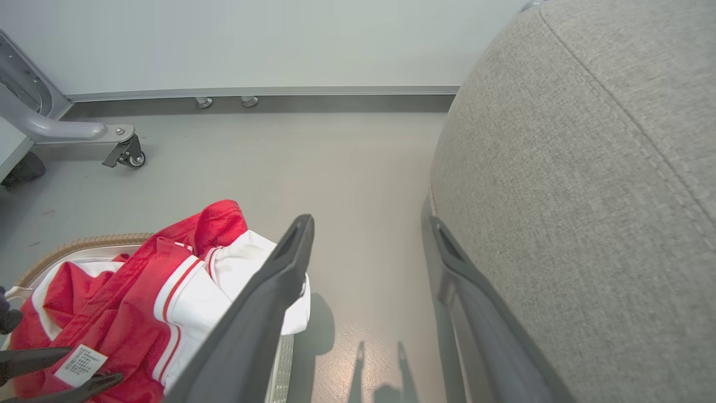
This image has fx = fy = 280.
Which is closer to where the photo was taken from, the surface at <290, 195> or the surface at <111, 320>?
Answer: The surface at <111, 320>.
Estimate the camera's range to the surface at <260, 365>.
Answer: Approx. 6.2 cm.
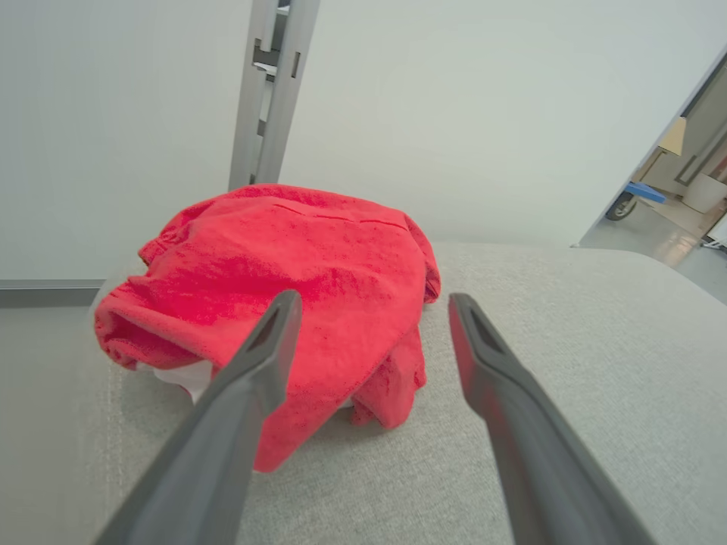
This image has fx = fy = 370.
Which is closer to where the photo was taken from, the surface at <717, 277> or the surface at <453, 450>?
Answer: The surface at <453, 450>.
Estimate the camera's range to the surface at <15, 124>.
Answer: Approx. 45.5 cm.
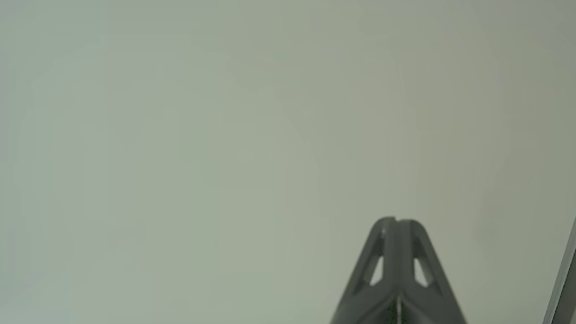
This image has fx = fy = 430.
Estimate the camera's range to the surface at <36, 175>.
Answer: Approx. 73.6 cm.
